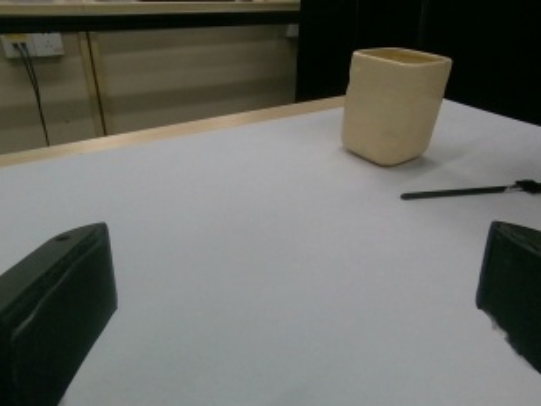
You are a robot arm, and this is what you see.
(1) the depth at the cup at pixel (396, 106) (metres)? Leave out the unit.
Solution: 0.379
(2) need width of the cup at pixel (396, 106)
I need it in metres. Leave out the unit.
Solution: 0.101
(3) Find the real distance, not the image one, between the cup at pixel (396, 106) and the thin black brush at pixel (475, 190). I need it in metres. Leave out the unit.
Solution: 0.114
